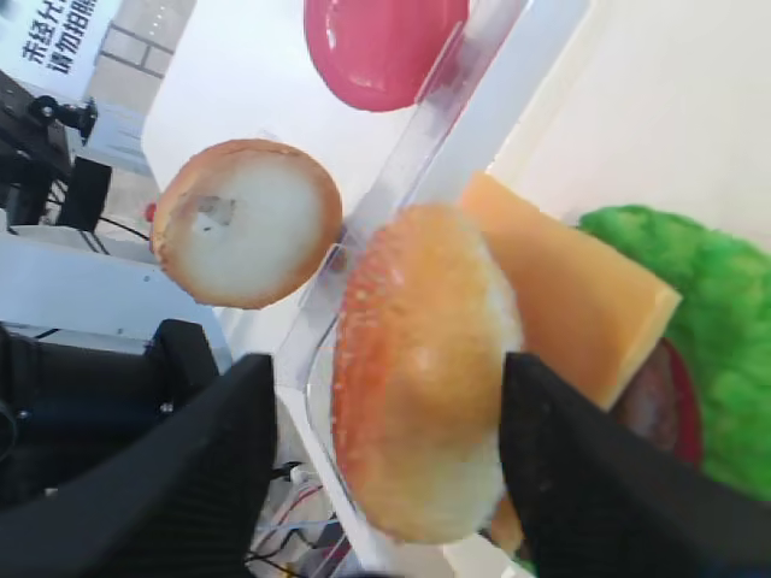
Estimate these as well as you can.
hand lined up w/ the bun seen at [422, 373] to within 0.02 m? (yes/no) Yes
